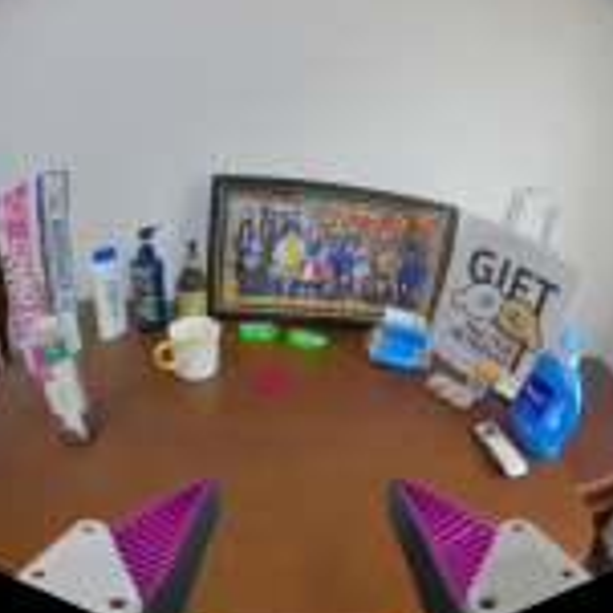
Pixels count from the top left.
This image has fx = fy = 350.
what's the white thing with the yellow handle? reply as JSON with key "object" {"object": "mug"}
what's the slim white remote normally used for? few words controlling a device from afar
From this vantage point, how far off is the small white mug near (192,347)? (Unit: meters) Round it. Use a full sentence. The camera sees the small white mug near (192,347) at a depth of 0.59 m.
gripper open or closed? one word Open
